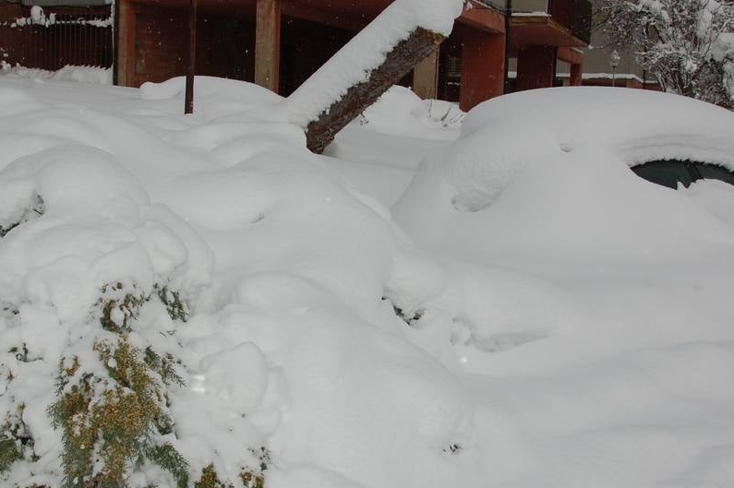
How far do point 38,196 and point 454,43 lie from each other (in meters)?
18.6

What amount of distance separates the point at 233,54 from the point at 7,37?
4.89m

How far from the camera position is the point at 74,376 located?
3.10 meters

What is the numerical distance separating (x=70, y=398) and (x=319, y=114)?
4270mm

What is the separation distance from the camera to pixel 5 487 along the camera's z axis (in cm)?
302

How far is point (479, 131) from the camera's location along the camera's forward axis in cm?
687

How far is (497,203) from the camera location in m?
6.32

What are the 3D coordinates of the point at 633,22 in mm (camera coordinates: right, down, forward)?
(6240, -5199, 21504)

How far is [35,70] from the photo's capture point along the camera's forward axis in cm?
1833

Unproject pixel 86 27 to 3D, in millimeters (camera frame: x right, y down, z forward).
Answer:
(-5767, -4454, 18079)

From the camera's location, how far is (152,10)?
16.4m

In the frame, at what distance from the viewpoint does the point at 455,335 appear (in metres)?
4.71

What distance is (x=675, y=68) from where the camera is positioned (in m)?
19.1

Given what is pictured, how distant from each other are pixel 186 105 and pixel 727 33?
1421 cm

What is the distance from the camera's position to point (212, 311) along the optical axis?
3.94 meters

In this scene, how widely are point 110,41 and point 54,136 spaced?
14527 millimetres

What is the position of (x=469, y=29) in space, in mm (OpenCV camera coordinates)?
(1911, -4048, 17041)

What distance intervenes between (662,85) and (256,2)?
9.21 meters
